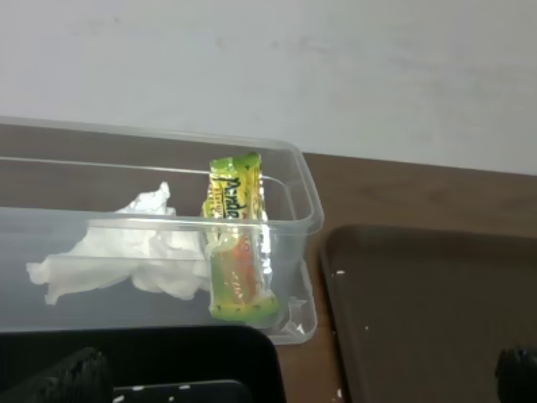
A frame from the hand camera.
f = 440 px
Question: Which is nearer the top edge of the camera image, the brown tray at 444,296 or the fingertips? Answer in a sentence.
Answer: The brown tray at 444,296 is nearer the top of the camera image than the fingertips.

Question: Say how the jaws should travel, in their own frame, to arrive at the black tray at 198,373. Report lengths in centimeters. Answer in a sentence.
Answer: Shift 6.5 cm to the left, 13.9 cm down and 13.3 cm forward.

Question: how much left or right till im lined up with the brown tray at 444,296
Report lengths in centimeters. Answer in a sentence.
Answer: The side-to-side move that centers the gripper on the brown tray at 444,296 is 12.6 cm to the right.

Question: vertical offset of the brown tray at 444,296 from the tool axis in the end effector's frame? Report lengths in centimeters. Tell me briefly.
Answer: Shift 16.4 cm down.

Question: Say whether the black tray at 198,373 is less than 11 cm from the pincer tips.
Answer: No.

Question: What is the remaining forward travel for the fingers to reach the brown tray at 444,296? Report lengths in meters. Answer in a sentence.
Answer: For the fingertips to be even with the brown tray at 444,296, the arm must advance 0.246 m.

